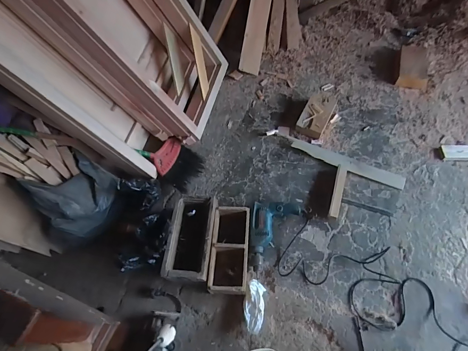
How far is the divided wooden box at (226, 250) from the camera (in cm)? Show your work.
Endpoints: (231, 206), (226, 294)
Physical size ≈ 32.4 cm
Size in the image = √((231 - 226)² + (294 - 206)²) = 88 px
Focal length ≈ 310 px
Depth = focal length × physical size / size in the image = 310 × 32.4 / 88 = 114.1 cm
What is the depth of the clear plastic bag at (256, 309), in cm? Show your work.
Endpoints: (256, 279), (252, 334)
Physical size ≈ 19.0 cm
Size in the image = √((256 - 252)² + (334 - 279)²) = 55 px
Depth = focal length × physical size / size in the image = 310 × 19.0 / 55 = 107.1 cm
